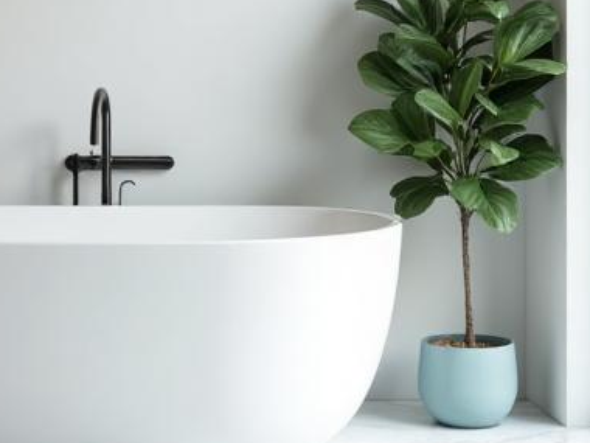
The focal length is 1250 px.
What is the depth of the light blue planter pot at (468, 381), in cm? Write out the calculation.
Edge pixels: (417, 381), (518, 381)
Actual size ≈ 27.1 cm
Apparent size = 518 − 417 = 101 px
Depth = focal length × actual size / apparent size = 1250 × 27.1 / 101 = 335.4 cm
